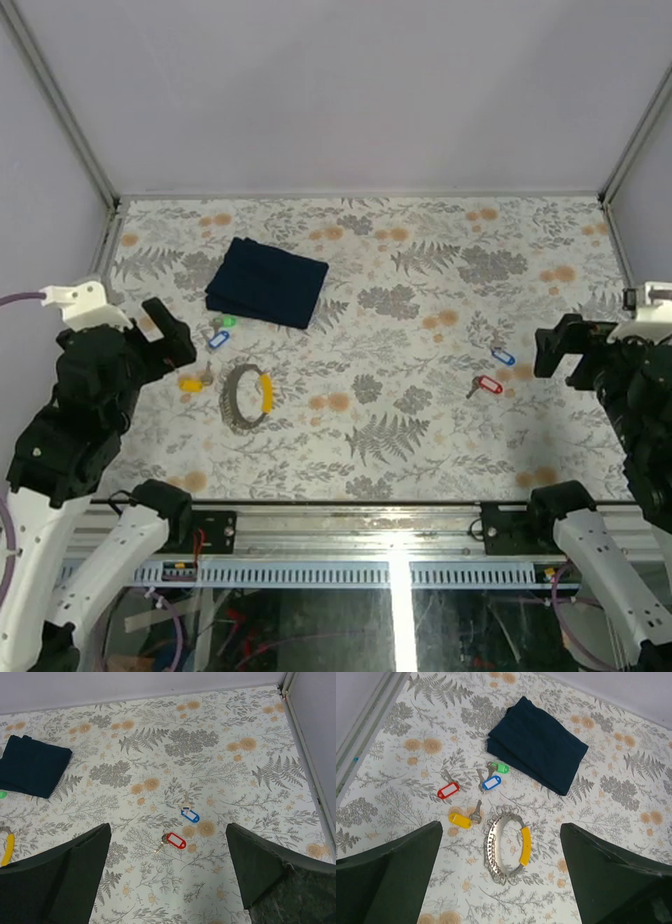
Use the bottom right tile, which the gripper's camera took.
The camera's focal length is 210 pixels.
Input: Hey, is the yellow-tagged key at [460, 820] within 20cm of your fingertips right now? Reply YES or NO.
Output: NO
